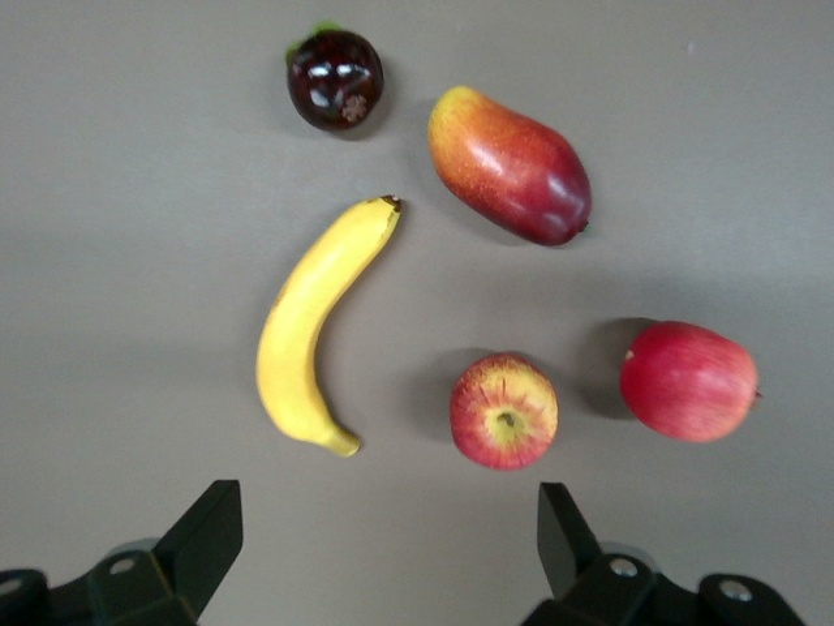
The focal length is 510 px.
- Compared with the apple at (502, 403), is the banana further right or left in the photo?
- left
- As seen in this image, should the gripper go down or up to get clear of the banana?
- down
